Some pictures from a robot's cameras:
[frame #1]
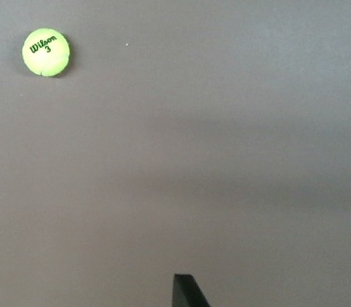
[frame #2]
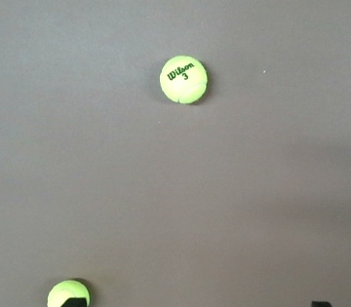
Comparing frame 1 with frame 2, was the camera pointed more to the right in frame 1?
Yes.
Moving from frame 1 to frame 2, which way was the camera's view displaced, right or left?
Left.
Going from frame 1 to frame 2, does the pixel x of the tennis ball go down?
No.
